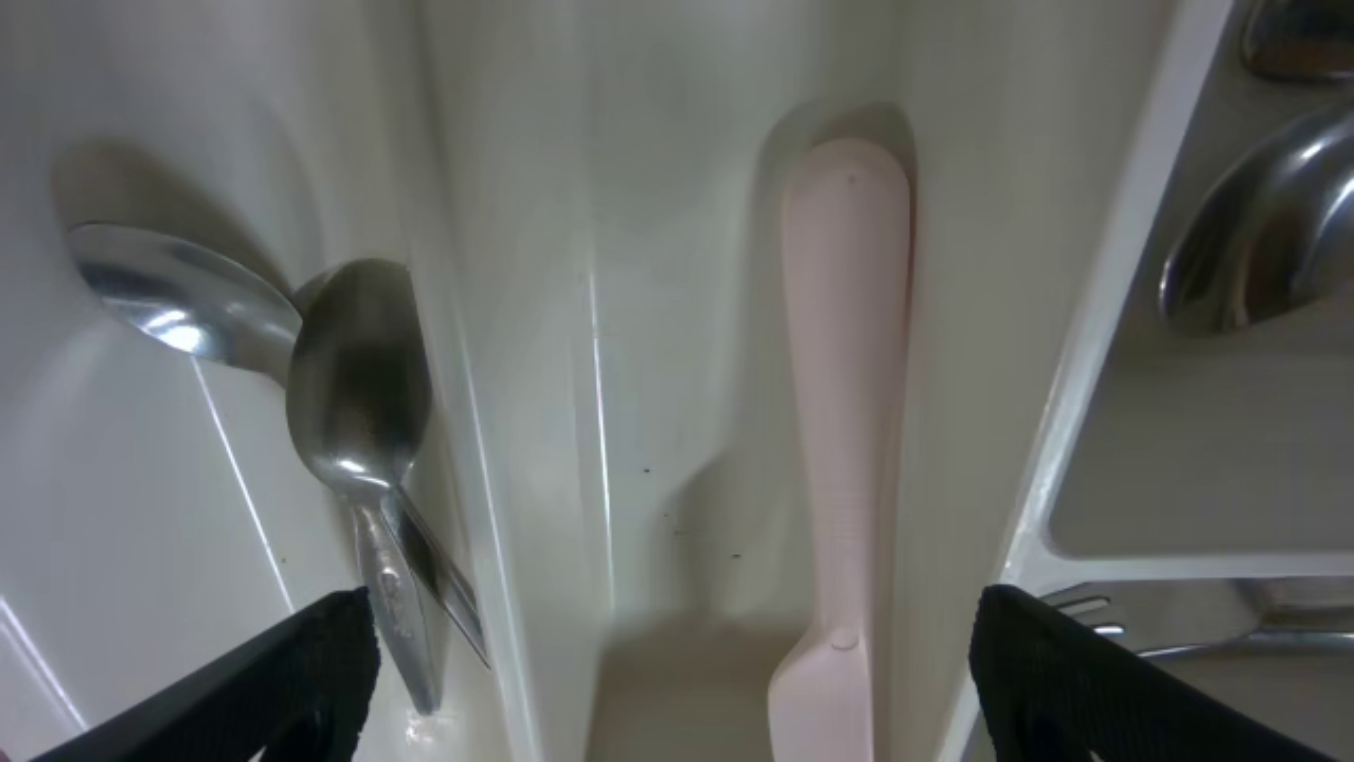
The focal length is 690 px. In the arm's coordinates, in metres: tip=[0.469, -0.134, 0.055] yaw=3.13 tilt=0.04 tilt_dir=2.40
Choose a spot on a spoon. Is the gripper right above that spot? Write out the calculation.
Spoon: at (172, 286)
Where the gripper would land: (666, 411)
Gap right in the image ≈ -0.087 m
Gap up in the image ≈ 0.033 m
Image right, in the arm's axes = (cos(yaw), sin(yaw)) = (cos(3.13), sin(3.13)) = (-1.000, 0.012)
Image up, in the arm's axes = (-sin(yaw), cos(yaw)) = (-0.012, -1.000)
Move = gap right · image right + gap up · image up = -0.087 · (-1.000, 0.012) + 0.033 · (-0.012, -1.000) = (0.087, -0.034) m
New position = tip + move = (0.469, -0.134) + (0.087, -0.034) = (0.556, -0.168) m
Length of the move = √(0.087² + (-0.034)²) = 0.093 m
Lined up (within 0.02 m)? 0.093 ≥ 0.02, so no
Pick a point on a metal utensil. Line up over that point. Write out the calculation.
Metal utensil: at (360, 390)
Where the gripper would land: (666, 411)
Gap right in the image ≈ -0.060 m
Gap up in the image ≈ 0.010 m
Image right, in the arm's axes = (cos(yaw), sin(yaw)) = (cos(3.13), sin(3.13)) = (-1.000, 0.012)
Image up, in the arm's axes = (-sin(yaw), cos(yaw)) = (-0.012, -1.000)
Move = gap right · image right + gap up · image up = -0.060 · (-1.000, 0.012) + 0.010 · (-0.012, -1.000) = (0.060, -0.011) m
New position = tip + move = (0.469, -0.134) + (0.060, -0.011) = (0.529, -0.145) m
Length of the move = √(0.060² + (-0.011)²) = 0.061 m
Already lined up (within 0.02 m)? 0.061 ≥ 0.02, so no
